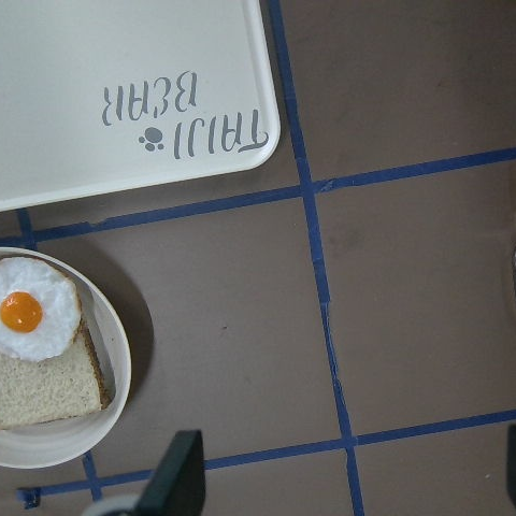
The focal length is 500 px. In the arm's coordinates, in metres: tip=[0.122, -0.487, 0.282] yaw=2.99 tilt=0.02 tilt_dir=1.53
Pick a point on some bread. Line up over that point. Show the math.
Bread: at (58, 387)
Spot straight below the gripper: (329, 288)
Offset right in the picture: about -0.237 m
Offset up in the picture: about -0.081 m
Picture right, in the arm's axes = (cos(yaw), sin(yaw)) = (cos(2.99), sin(2.99)) = (-0.989, 0.151)
Picture up, in the arm's axes = (-sin(yaw), cos(yaw)) = (-0.151, -0.989)
Move = offset right * picture right + offset up * picture up = -0.237 * (-0.989, 0.151) + (-0.081) * (-0.151, -0.989) = (0.247, 0.044) m
Goal = tip + move = (0.122, -0.487) + (0.247, 0.044) = (0.369, -0.443) m
Distance to move = sqrt(0.247^2 + 0.044^2) = 0.251 m
Lined up before moving (within 0.02 m)? 0.251 >= 0.02, so no
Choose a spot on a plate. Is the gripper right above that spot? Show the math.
Plate: at (53, 443)
Spot straight below the gripper: (329, 288)
Offset right in the picture: about -0.250 m
Offset up in the picture: about -0.136 m
Picture right, in the arm's axes = (cos(yaw), sin(yaw)) = (cos(2.99), sin(2.99)) = (-0.989, 0.151)
Picture up, in the arm's axes = (-sin(yaw), cos(yaw)) = (-0.151, -0.989)
Move = offset right * picture right + offset up * picture up = -0.250 * (-0.989, 0.151) + (-0.136) * (-0.151, -0.989) = (0.268, 0.097) m
Goal = tip + move = (0.122, -0.487) + (0.268, 0.097) = (0.390, -0.390) m
Distance to move = sqrt(0.268^2 + 0.097^2) = 0.285 m
Lined up (within 0.02 m)? 0.285 >= 0.02, so no
